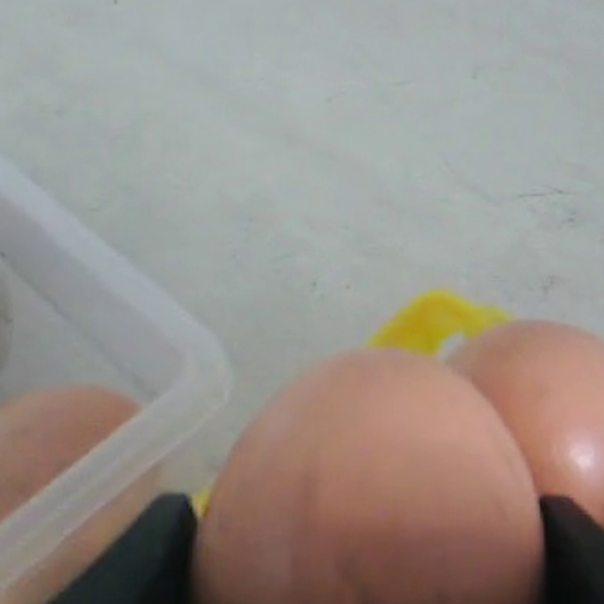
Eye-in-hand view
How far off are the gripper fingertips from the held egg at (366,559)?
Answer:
Something like 1.3 inches.
